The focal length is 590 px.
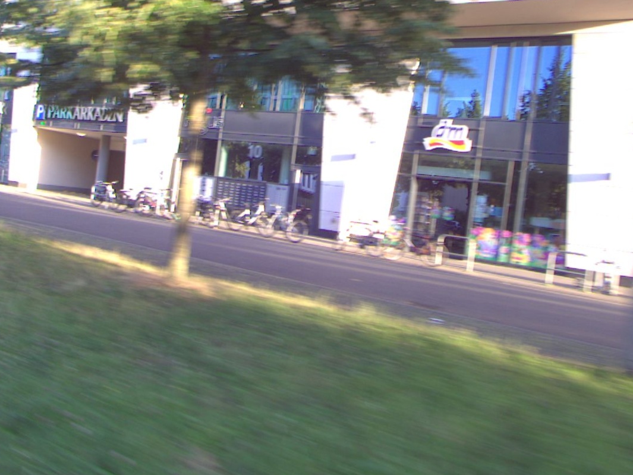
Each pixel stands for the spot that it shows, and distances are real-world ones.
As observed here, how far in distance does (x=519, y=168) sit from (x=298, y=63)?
1319cm

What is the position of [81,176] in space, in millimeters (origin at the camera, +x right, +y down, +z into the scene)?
(-13782, -3433, 33967)

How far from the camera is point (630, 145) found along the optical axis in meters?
16.4

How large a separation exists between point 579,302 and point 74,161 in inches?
1147

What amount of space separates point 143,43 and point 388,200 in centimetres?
1438

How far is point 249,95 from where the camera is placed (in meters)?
8.04

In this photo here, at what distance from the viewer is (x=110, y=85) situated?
21.1 ft

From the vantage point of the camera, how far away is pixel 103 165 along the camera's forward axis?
29.9m

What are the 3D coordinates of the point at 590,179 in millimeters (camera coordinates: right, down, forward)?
(7854, -1629, 16924)

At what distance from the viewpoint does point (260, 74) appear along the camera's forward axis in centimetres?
642

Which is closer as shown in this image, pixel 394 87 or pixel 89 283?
pixel 394 87

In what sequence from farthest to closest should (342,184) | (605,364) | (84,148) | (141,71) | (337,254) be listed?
(84,148)
(342,184)
(337,254)
(605,364)
(141,71)

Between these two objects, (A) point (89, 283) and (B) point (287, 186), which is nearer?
(A) point (89, 283)

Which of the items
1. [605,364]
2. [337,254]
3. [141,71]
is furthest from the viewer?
[337,254]

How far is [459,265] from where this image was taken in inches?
682

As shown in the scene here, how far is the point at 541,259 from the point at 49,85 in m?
15.0

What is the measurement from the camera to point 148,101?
7.41 meters

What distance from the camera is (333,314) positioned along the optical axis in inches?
272

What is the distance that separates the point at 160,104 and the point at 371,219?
13.6m

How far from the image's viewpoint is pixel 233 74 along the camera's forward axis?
23.0 ft

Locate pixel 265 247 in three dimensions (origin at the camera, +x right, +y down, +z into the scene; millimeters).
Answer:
(-1374, 258, 15854)

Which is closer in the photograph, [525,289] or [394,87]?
[394,87]

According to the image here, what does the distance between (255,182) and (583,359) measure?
1739 cm
